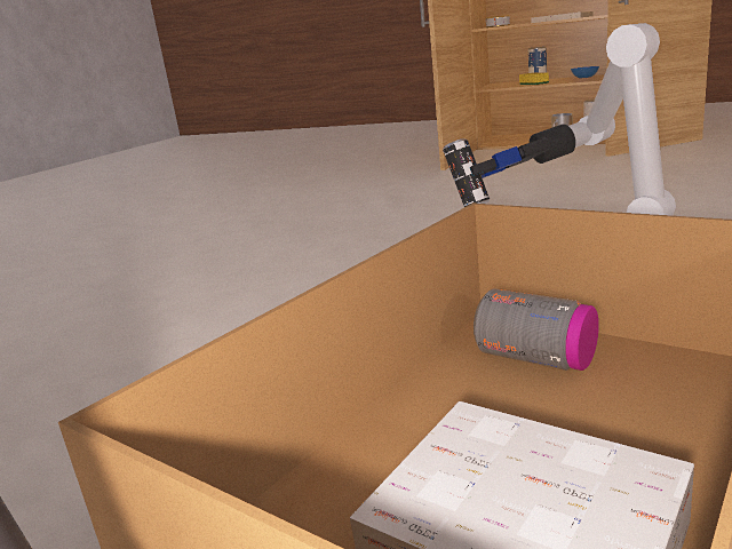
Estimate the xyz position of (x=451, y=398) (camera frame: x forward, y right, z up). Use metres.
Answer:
(0.710, 0.098, -0.143)

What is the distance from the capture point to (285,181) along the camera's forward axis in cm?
210.8

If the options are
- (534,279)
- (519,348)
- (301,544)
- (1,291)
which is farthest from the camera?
(1,291)

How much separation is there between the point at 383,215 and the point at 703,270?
2.995 feet

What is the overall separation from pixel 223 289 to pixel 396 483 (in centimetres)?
73.7

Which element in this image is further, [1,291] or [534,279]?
[1,291]

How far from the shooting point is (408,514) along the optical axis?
46.1 centimetres

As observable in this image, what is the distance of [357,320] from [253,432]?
0.555 ft

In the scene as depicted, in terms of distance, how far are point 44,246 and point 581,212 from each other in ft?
4.55

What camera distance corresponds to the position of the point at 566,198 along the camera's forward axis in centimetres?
149.0

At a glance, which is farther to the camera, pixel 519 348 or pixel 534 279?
pixel 534 279

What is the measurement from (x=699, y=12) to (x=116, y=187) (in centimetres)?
207.5

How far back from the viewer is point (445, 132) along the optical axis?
1.96 metres

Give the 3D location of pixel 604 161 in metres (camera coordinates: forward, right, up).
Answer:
(1.839, 0.723, 0.342)

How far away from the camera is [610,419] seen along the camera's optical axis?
0.63 metres

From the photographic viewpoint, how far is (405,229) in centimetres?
139.8

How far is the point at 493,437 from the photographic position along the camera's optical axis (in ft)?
1.74

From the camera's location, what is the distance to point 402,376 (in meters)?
0.77

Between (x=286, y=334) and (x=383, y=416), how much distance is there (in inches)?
6.68

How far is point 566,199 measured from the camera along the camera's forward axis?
148.0 cm

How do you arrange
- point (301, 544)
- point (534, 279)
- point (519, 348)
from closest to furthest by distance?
point (301, 544), point (519, 348), point (534, 279)

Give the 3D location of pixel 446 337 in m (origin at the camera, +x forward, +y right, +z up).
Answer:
(0.845, 0.111, -0.087)
